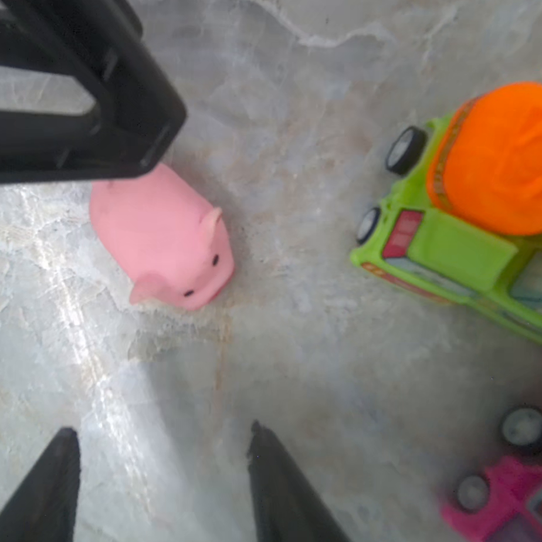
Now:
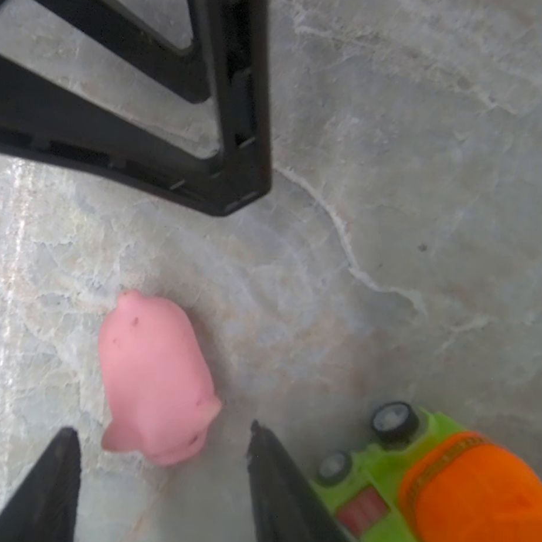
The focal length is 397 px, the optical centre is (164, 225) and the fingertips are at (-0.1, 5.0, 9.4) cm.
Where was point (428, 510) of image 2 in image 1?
[455, 181]
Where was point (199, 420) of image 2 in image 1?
[207, 232]
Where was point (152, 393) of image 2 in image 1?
[156, 236]
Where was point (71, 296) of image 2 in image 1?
[63, 217]
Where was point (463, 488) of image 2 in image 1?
[478, 138]
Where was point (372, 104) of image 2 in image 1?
out of view
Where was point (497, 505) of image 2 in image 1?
[516, 131]
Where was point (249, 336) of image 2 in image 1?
[236, 158]
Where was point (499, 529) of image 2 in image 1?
[527, 152]
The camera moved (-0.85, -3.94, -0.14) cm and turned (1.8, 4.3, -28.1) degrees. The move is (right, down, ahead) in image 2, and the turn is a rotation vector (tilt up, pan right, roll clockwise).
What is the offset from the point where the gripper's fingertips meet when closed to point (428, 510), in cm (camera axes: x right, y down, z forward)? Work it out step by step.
In image 1: (455, 181)
Lens distortion: small, but non-square pixels can throw off triangulation
Estimated depth ≈ 9.3 cm
Right of the camera ≈ 6.3 cm
Down from the camera ≈ 6.3 cm
From the fingertips = (right, down, depth) - fingertips = (6.3, 6.3, 9.3) - (-0.1, 5.0, 9.4) = (6.4, 1.3, -0.1) cm
If I closed now, would that point be between the fingertips? no
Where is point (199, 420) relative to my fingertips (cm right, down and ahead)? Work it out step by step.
In image 1: (207, 232)
Lens distortion: small
Without the rotation = (207, 232) rotated by (-1.8, -4.3, 28.1) degrees = (167, 256)
Parallax in y = 256 - 420 = -164 px
Pixels from centre = 256 - 225 = 31 px
Depth = (focal length × move down - pixels from centre × move ahead) / parallax = (397 × (-3.94) - 31 × (-0.14)) / (-164) = (-1564.18 - (-4.34)) / (-164) = -1559.84 / (-164) = 9.5 cm
Right of the camera ≈ 0.8 cm
Down from the camera ≈ 4.4 cm
From the fingertips = (right, down, depth) - fingertips = (0.8, 4.4, 9.5) - (-0.1, 5.0, 9.4) = (0.9, -0.6, 0.1) cm
If I closed now, would that point be between the fingertips? yes
